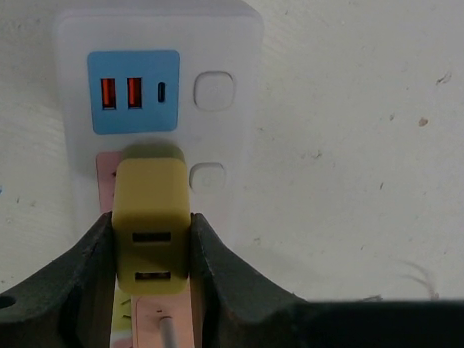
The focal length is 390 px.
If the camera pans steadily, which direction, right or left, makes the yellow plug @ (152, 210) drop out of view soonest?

Right

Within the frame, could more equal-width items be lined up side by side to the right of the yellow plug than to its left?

Yes

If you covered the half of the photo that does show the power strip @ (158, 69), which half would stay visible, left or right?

Right

